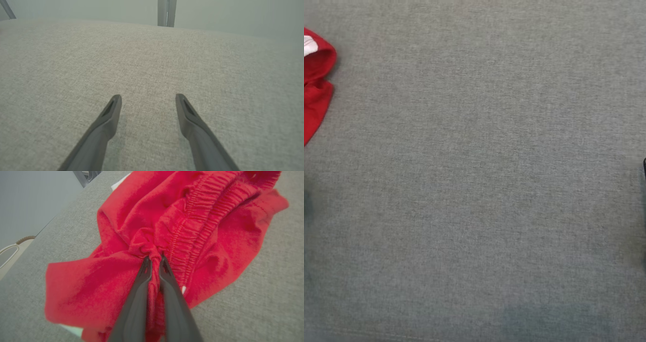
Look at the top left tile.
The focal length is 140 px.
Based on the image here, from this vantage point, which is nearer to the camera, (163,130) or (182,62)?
(163,130)

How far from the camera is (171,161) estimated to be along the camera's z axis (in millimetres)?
88

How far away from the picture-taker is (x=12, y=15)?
2.098 feet

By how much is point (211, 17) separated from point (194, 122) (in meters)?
0.507

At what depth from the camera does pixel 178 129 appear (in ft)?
0.340

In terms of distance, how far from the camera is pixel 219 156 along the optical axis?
63 mm

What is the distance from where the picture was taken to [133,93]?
0.130 meters

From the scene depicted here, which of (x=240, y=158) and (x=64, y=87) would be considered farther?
(x=64, y=87)

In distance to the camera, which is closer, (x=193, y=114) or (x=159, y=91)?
(x=193, y=114)

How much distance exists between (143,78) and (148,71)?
0.012 metres

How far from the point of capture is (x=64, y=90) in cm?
13.8

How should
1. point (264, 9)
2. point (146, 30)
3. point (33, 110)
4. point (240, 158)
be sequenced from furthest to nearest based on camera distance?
point (264, 9), point (146, 30), point (33, 110), point (240, 158)

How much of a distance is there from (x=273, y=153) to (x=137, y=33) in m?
0.220

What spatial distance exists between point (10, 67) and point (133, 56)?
0.183m

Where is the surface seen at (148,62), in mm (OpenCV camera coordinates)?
(-5, -28, 167)

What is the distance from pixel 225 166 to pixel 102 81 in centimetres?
12.8

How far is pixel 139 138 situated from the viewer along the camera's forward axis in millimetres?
99

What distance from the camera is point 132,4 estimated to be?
0.509 m

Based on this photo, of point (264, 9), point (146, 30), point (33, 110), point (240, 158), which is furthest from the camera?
point (264, 9)

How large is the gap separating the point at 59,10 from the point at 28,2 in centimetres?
16.7

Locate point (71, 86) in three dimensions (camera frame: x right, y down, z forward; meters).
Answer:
(-0.089, 0.001, 0.143)

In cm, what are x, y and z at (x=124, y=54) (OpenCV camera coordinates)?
(-3.8, -4.1, 18.2)

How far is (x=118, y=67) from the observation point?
163 mm
